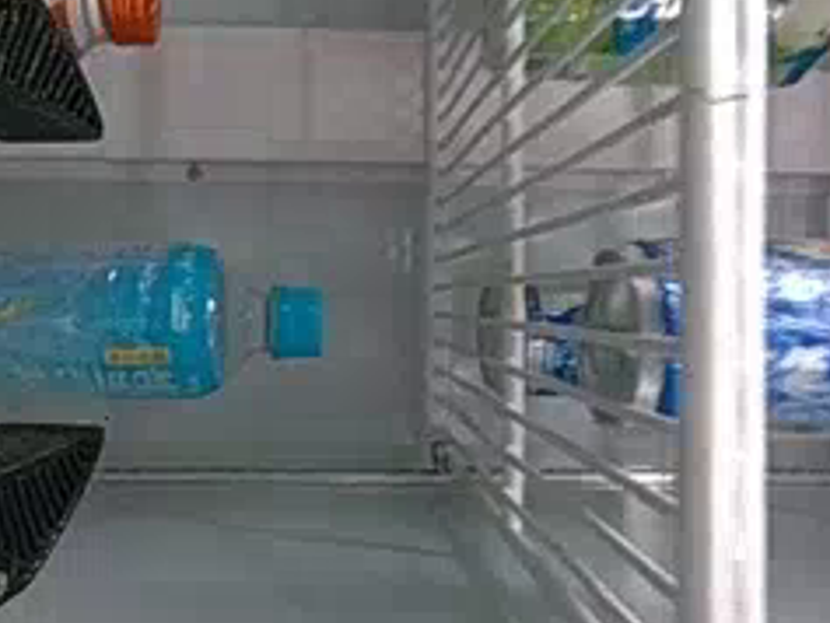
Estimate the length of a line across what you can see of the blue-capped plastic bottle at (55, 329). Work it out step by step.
True span ~ 5.6 cm
Opposite edges: (55, 393), (57, 253)
Span in pixels = sqrt((57 - 55)**2 + (393 - 253)**2) = 140 px
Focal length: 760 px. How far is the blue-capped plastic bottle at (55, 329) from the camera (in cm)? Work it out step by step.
Depth = focal length * true span / span in pixels = 760 * 5.6 / 140 = 30.4 cm
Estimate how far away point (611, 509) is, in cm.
39.8
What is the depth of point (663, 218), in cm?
49.8
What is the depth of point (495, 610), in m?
0.257
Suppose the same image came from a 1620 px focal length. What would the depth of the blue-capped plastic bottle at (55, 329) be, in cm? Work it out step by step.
Depth = focal length * true span / span in pixels = 1620 * 5.6 / 140 = 64.8 cm
